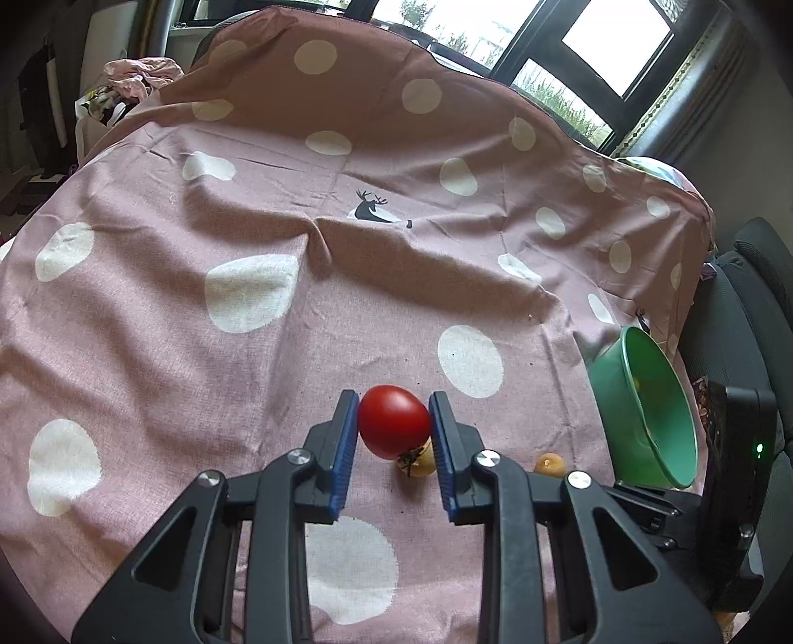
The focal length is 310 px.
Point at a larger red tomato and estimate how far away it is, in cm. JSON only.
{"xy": [394, 421], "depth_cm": 10.7}
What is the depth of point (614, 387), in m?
0.230
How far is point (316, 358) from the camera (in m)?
0.197
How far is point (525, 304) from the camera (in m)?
0.302
